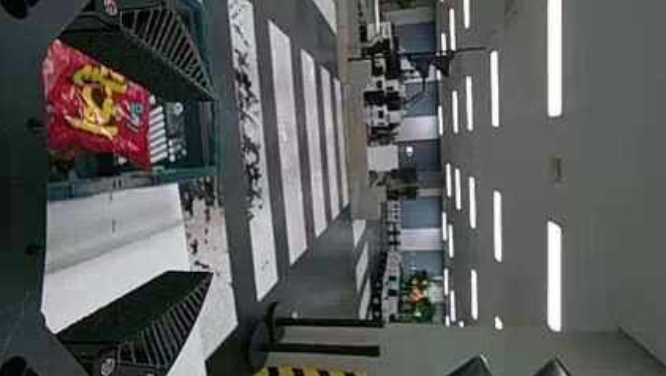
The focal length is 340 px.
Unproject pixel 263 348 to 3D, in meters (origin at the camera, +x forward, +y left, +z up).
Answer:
(2.423, 0.492, -1.138)

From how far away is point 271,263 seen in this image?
2791mm

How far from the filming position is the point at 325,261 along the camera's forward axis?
4.499 m

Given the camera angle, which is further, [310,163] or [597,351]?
[310,163]

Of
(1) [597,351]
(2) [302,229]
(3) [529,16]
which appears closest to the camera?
(1) [597,351]

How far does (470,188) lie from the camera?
837.8cm

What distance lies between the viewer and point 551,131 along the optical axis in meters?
3.718

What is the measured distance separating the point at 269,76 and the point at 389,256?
1068.4 centimetres

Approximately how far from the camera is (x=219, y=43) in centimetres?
215.7

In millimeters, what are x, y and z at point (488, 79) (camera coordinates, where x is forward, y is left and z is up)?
(6270, -2854, 1999)

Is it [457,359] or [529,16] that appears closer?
[457,359]

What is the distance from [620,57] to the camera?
2.496 metres

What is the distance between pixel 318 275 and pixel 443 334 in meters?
1.767

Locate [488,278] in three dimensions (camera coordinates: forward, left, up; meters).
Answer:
(6.883, -3.123, -1.837)

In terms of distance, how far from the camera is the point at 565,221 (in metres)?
3.467

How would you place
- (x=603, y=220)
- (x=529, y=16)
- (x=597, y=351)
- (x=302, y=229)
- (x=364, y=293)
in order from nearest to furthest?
(x=597, y=351), (x=603, y=220), (x=302, y=229), (x=529, y=16), (x=364, y=293)

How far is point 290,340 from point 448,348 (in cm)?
127.8

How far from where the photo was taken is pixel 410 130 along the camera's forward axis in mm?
12919

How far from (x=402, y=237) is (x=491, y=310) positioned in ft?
21.687

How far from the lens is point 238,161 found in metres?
2.335

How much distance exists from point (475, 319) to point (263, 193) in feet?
24.577

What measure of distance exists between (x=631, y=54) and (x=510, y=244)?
359.4 cm

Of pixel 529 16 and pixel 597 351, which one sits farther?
pixel 529 16
